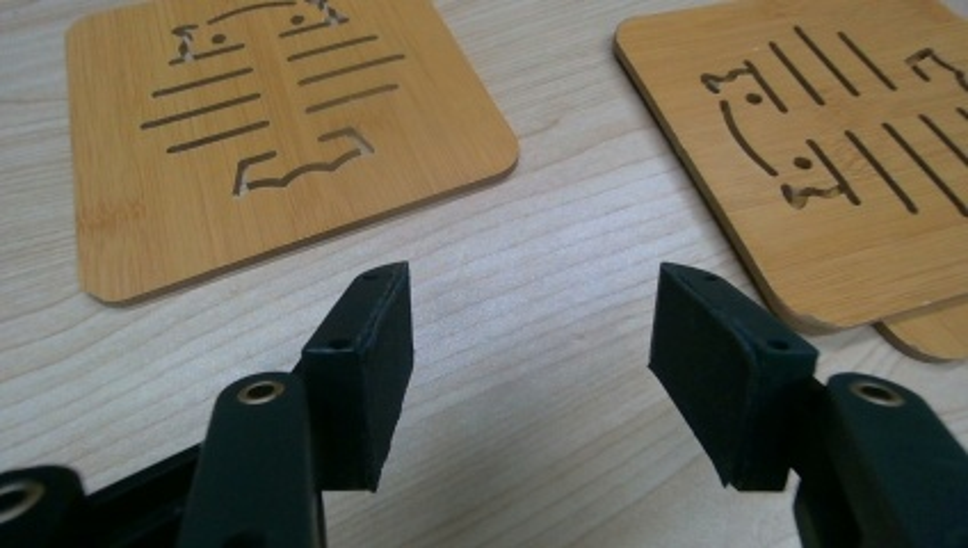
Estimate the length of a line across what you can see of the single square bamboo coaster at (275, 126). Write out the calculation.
Physical size ≈ 14.1 cm
Edges: (74, 170), (455, 42)
Size in pixels = √((455 - 74)² + (170 - 42)²) = 402 px
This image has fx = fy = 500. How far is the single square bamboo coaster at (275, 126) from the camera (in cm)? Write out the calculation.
Depth = focal length × physical size / size in pixels = 500 × 14.1 / 402 = 17.5 cm
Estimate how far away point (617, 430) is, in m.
0.127
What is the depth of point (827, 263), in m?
0.146
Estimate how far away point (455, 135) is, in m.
0.171
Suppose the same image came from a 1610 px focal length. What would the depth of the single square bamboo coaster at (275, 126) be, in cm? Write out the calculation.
Depth = focal length × physical size / size in pixels = 1610 × 14.1 / 402 = 56.5 cm
